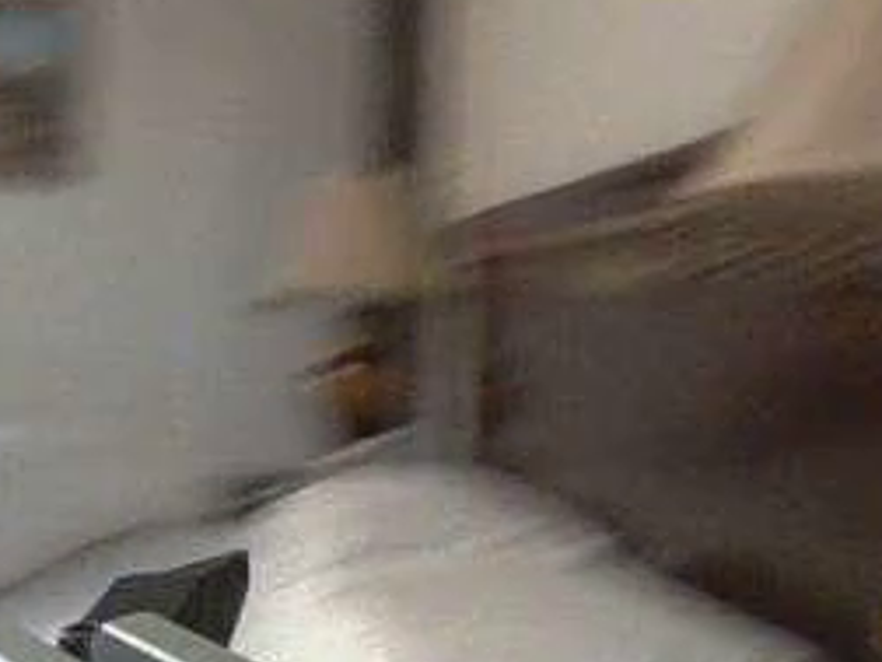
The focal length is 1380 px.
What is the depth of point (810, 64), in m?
0.59
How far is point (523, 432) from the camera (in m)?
2.40
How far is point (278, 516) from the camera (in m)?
2.50
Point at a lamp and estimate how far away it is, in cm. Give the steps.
Pixel: (355, 253)
Edges: (344, 176), (344, 436)
Apparent size = 436 − 176 = 260 px
True size ≈ 60.6 cm
Distance from the camera = focal length × true size / apparent size = 1380 × 60.6 / 260 = 321.6 cm
